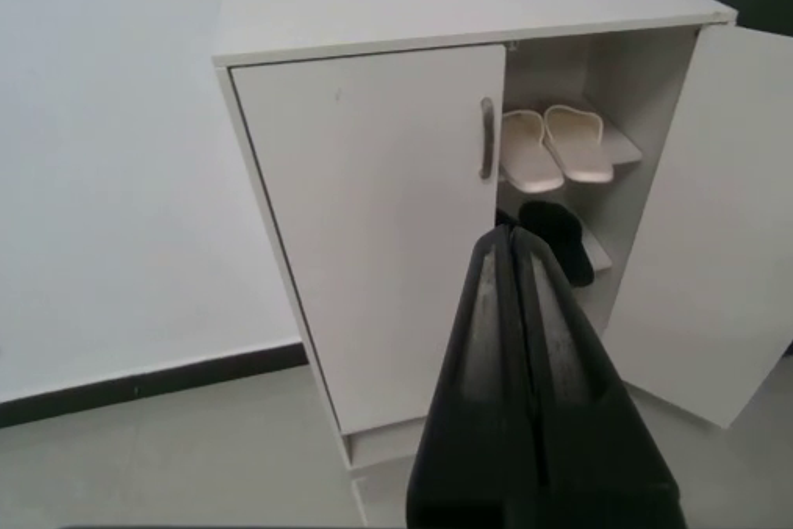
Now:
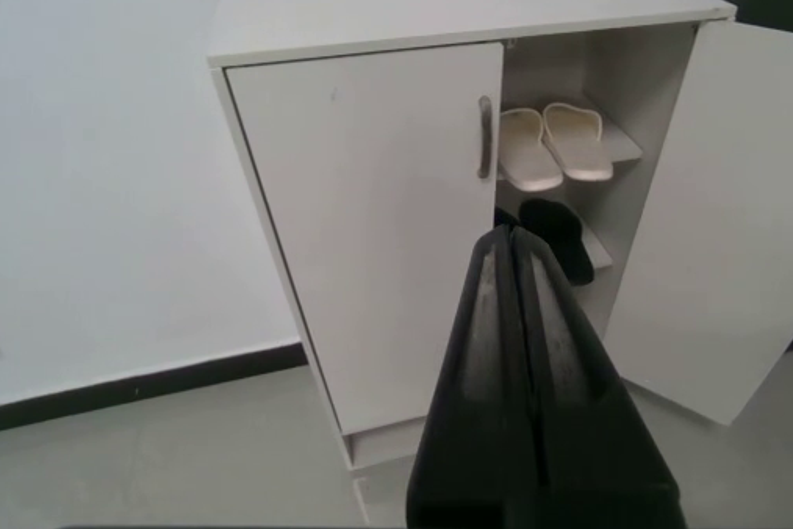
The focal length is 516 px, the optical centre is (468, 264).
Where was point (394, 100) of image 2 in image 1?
[398, 101]
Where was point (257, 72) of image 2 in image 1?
[262, 72]
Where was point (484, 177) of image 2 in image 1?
[485, 178]
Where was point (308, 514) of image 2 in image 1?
[307, 514]
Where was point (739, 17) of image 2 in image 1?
[739, 22]
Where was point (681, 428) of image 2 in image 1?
[679, 430]
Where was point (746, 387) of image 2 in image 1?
[745, 389]
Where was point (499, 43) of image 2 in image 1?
[502, 45]
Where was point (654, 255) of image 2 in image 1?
[654, 258]
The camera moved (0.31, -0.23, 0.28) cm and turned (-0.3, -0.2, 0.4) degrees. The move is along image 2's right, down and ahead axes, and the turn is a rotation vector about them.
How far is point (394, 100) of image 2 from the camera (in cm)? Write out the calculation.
Match in image 1: (398, 101)
Lens distortion: small
With the camera's turn undone = (398, 101) rotated by (0.3, 0.2, -0.4) degrees = (399, 99)
Shift in x = 399 − 394 = 5 px, too small to triangulate
Estimated depth ≈ 50.1 cm
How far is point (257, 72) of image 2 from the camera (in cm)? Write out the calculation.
Match in image 1: (262, 72)
Lens distortion: small
With the camera's turn undone = (262, 72) rotated by (0.3, 0.2, -0.4) degrees = (262, 71)
Shift in x = 262 − 257 = 5 px, too small to triangulate
Estimated depth ≈ 44.4 cm
